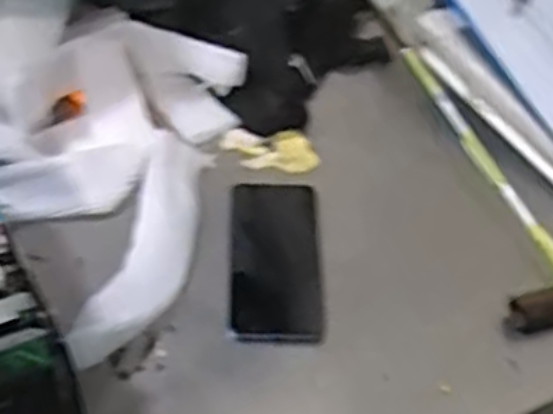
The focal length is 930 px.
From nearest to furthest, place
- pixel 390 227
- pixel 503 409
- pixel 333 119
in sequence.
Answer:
pixel 503 409
pixel 390 227
pixel 333 119

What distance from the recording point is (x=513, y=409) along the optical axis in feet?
2.192

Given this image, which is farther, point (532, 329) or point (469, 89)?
point (469, 89)

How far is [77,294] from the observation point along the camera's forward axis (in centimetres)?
72.7

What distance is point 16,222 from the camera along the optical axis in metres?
0.761

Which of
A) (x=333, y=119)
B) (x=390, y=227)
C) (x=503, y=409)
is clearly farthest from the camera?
(x=333, y=119)

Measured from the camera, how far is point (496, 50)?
87.4cm

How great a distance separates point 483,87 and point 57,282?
1.554ft

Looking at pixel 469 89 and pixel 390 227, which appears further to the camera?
pixel 469 89

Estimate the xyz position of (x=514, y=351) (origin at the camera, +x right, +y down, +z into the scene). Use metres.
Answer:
(0.182, 0.111, 0.712)

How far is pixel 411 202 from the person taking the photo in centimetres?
79.9

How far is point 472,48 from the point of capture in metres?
0.965

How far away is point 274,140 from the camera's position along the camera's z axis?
0.855m

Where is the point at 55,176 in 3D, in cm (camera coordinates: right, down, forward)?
(-18.3, -2.6, 77.0)

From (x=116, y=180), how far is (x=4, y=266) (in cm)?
25.6

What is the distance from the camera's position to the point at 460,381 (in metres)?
0.686

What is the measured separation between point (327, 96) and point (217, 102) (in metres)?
0.108

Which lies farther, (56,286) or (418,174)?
(418,174)

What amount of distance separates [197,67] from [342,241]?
22.6 centimetres

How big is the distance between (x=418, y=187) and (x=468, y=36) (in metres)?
0.245

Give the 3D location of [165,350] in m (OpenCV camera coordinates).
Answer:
(-0.081, 0.105, 0.681)

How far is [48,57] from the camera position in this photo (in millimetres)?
827

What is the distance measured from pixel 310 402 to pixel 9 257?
247 millimetres
